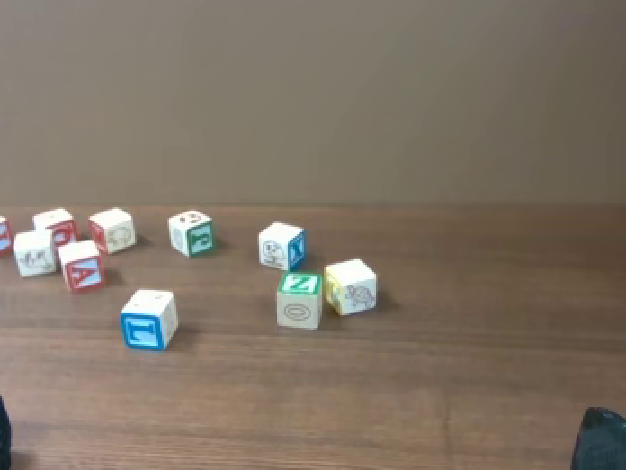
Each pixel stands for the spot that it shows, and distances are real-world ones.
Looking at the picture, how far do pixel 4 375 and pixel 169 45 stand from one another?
34.3 centimetres

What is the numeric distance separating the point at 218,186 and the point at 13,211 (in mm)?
232

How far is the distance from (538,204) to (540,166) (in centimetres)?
4.3

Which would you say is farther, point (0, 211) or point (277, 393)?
point (0, 211)

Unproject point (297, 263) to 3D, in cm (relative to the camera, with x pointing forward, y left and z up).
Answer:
(52.4, 1.4, -2.5)

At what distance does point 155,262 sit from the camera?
1.739 feet

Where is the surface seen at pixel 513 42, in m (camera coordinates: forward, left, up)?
(0.561, -0.192, 0.185)

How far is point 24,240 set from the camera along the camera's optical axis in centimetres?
50.5

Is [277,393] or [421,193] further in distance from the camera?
[421,193]

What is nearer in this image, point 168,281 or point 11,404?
point 11,404

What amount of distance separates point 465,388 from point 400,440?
64 millimetres

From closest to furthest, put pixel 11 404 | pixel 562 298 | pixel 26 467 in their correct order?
pixel 26 467, pixel 11 404, pixel 562 298

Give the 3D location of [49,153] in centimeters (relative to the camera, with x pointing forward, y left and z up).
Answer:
(62.7, 28.9, 8.9)

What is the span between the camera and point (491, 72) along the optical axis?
0.57 m

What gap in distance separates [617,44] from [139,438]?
1.775 feet

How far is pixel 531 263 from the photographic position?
0.52 metres

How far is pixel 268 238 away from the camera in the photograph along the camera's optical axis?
0.51 metres

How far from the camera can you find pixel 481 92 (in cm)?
58.4

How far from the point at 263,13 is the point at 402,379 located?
366 millimetres

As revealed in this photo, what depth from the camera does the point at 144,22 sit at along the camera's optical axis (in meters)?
0.56

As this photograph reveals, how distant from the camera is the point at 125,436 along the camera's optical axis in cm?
34.3

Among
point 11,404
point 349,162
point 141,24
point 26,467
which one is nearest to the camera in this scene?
point 26,467

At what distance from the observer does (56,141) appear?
62.0cm
